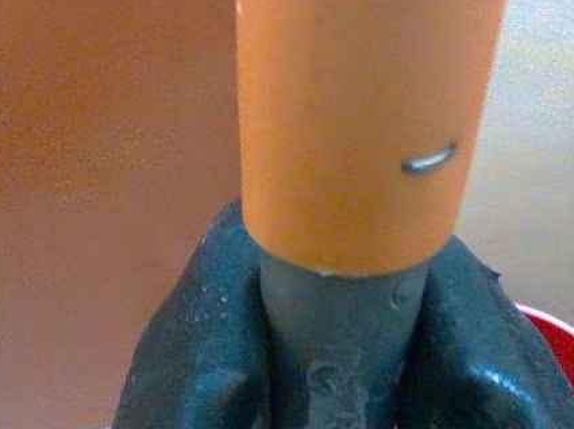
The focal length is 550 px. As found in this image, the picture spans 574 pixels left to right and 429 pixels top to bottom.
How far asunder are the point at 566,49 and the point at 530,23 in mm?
55

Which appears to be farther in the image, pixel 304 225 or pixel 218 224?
pixel 218 224

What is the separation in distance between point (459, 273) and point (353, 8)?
37 millimetres

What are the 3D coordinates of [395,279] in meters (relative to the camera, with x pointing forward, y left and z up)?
(0.061, -0.012, -0.007)

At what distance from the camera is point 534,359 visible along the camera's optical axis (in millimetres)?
62

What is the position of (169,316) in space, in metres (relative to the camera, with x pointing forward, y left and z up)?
(0.066, 0.014, -0.012)

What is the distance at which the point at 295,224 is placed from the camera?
0.057 m

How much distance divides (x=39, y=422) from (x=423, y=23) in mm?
1045

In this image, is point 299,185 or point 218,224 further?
point 218,224

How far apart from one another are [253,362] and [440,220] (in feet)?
0.085

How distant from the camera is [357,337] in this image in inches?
2.53

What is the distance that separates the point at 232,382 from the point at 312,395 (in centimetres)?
1.6

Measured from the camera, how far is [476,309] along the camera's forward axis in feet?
0.215

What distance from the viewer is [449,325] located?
65 millimetres

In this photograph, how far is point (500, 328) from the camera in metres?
0.064

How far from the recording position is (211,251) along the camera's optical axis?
0.072 metres

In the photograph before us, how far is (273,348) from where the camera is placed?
0.232 ft

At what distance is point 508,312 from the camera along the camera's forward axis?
67mm

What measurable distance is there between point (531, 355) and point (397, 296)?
0.053 ft

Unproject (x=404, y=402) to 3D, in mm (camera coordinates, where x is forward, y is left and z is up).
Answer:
(76, -16, -26)
